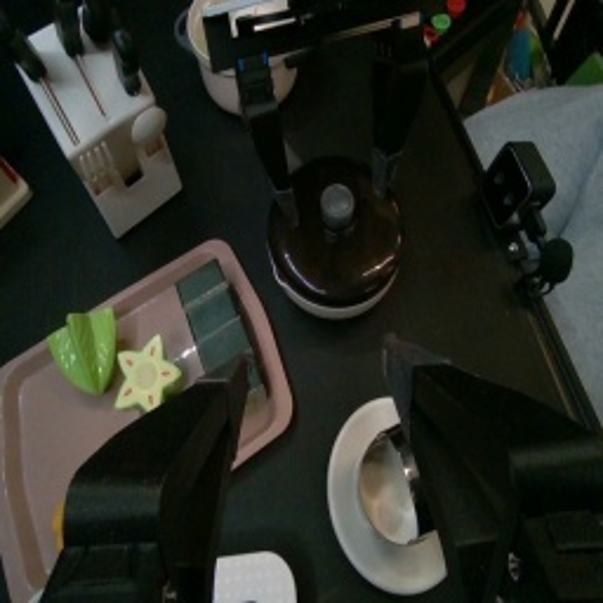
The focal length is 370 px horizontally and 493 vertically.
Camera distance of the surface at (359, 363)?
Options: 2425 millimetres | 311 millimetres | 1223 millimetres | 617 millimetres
311 millimetres

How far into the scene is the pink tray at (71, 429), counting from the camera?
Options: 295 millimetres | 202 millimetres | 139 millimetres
295 millimetres

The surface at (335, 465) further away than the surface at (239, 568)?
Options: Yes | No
Yes

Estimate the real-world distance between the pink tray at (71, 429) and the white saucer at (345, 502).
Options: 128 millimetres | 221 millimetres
221 millimetres

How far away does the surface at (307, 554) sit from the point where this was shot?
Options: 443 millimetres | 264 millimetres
264 millimetres

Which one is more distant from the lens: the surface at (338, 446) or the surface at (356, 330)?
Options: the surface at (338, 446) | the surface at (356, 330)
the surface at (356, 330)

